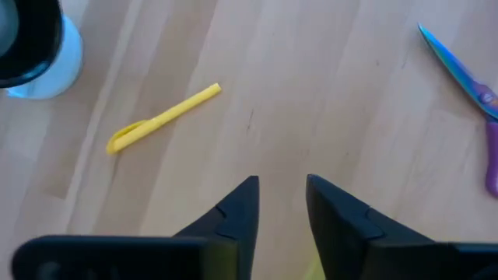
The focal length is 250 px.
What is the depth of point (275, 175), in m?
0.26
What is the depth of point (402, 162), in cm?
24.6
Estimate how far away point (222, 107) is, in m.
0.26
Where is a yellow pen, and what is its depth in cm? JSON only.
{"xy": [163, 117], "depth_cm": 26.2}
